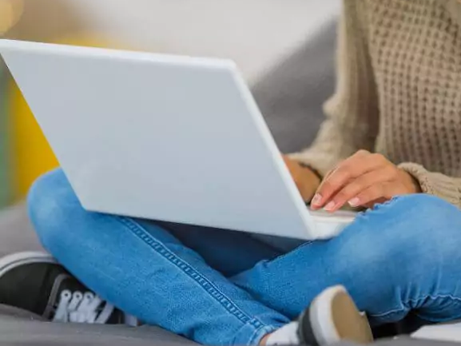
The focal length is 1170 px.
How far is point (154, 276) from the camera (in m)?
1.890
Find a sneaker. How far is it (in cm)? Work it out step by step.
Location: (326, 323)
Opposite edges: (268, 338), (364, 313)
Apparent span = √((364 − 268)² + (338 − 313)²) = 99 px
True span ≈ 14.0 cm
Distance = focal length × true span / apparent span = 1170 × 14.0 / 99 = 165.5 cm
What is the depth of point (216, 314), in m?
1.813
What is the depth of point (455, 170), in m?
2.178
